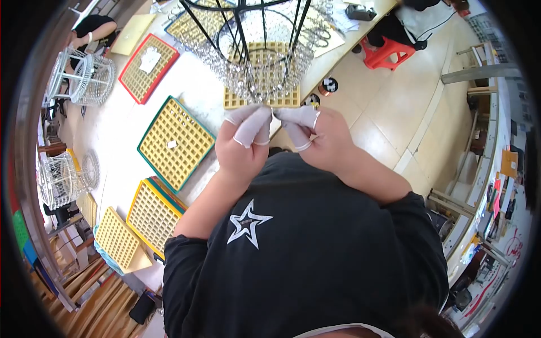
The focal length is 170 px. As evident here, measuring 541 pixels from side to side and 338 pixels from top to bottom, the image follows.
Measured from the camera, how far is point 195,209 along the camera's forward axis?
275 millimetres

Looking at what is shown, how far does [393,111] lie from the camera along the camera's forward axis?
4.149ft

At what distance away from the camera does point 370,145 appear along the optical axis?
1.319 meters

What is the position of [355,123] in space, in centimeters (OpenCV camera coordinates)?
(67.4, -38.4, 128.2)

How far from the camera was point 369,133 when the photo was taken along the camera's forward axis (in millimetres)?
1297

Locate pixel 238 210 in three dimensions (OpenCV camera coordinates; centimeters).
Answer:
(-5.0, 5.8, 24.2)

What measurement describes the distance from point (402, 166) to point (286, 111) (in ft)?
5.538

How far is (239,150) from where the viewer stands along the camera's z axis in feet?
0.617

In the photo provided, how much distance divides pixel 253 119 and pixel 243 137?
0.075 feet

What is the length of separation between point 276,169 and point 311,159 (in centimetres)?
14.7

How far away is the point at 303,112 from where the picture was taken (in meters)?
0.183

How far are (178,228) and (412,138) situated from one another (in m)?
1.960

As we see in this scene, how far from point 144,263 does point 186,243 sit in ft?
2.367

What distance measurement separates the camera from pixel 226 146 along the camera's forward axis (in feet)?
0.631

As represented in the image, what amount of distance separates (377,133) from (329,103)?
511 mm

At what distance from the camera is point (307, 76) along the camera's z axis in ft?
1.756

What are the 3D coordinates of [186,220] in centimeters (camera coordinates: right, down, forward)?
(-16.0, 9.3, 28.0)

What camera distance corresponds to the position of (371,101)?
1254 mm
